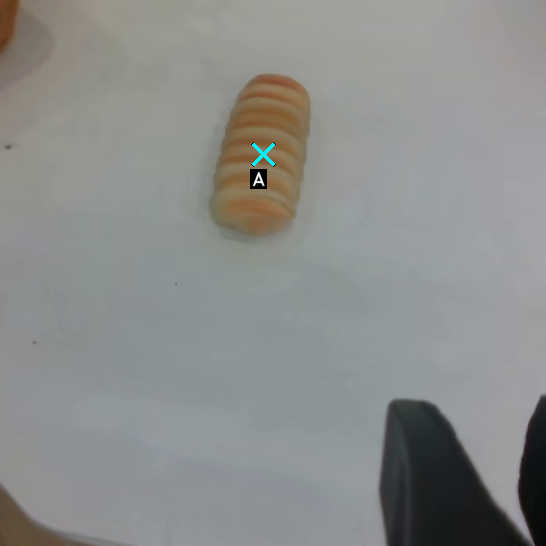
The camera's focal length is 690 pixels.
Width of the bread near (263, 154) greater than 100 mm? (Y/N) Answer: N.
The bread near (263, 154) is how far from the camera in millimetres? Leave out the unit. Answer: 501
